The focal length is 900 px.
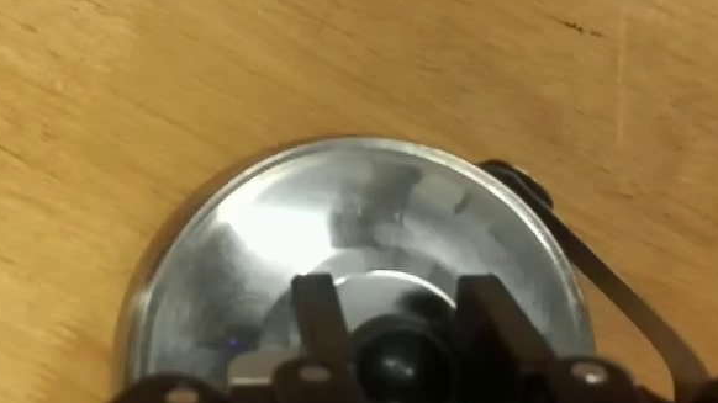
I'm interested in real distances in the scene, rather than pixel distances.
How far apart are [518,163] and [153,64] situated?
115 millimetres

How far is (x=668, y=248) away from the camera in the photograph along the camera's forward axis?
11.65 inches

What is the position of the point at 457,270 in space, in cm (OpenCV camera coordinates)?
(1.9, 1.4, 18.8)

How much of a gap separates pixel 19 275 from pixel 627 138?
19.0cm

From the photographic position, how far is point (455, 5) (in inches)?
11.32

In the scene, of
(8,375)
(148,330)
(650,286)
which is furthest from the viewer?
(650,286)

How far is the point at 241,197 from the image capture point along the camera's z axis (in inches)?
7.29

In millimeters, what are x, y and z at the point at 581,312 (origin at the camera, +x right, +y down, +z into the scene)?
(45, 23, 194)

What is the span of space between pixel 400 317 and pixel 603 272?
5.13 inches

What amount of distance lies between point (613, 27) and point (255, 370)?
0.20 meters

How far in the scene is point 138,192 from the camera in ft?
0.85

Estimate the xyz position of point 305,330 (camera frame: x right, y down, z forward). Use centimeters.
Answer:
(-0.9, 2.1, 14.4)

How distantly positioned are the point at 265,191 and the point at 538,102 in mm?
131

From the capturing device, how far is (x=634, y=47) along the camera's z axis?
11.80 inches

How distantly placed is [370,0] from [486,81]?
0.04 metres

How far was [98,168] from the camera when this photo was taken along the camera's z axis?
257mm

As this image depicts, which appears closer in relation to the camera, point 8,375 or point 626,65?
point 8,375

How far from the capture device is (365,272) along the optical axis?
181mm

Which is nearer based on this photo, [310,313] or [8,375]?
[310,313]

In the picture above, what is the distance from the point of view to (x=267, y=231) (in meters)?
0.18

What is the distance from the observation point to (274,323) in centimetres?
17.8

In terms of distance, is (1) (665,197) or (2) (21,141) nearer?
(2) (21,141)

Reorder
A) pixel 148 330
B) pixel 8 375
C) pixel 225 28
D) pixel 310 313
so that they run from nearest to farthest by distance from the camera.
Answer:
pixel 310 313, pixel 148 330, pixel 8 375, pixel 225 28
